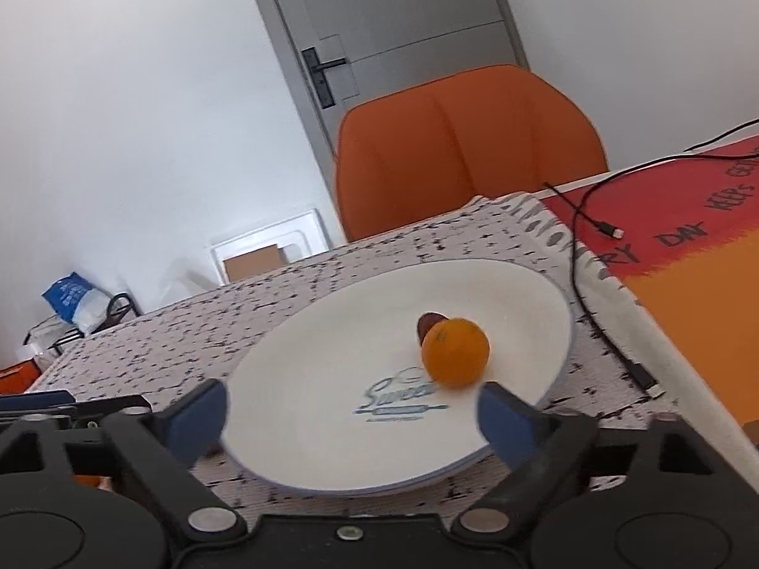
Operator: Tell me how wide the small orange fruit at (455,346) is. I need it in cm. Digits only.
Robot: 3.7
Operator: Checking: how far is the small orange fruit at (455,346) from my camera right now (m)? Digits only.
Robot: 0.241
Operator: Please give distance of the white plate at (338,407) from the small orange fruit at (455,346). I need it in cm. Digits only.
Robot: 8.3
